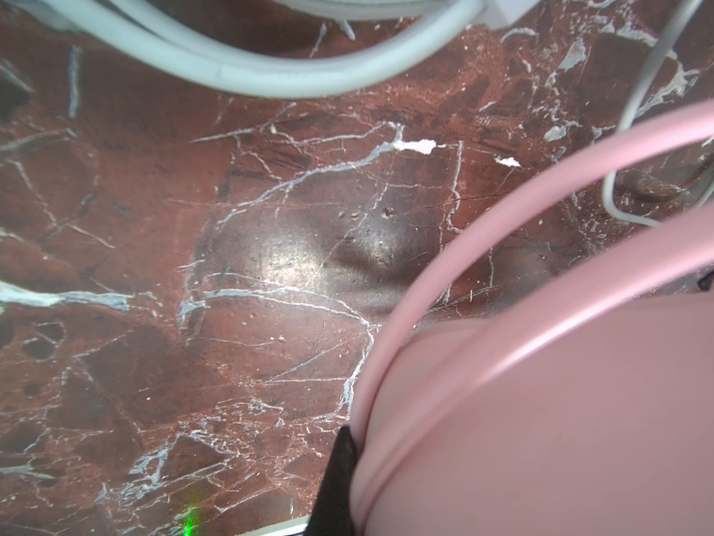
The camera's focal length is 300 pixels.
How much larger is the depth of the point at (496,91) than that of the point at (371,370)? Give it in centimeters. Number only. 5.8
I'd like the distance from the camera to the point at (276,198). Give it in centimeters. Number only. 13.9
Estimate how far from the lens the point at (397,167) is. Give it in centimeters. Number only. 14.5
Less than 30 cm from the camera: is that where the point at (148,355) is? yes
What's the depth of the point at (176,450) in this frame? Give it in centimeters. Number only. 20.0
Could you tell me how far apart the point at (371,370) and the point at (192,370) really are? Give it in centimeters. Number only. 13.7
what is distance of the point at (192,370) to the camera
Give it in centimeters. Number only. 17.3
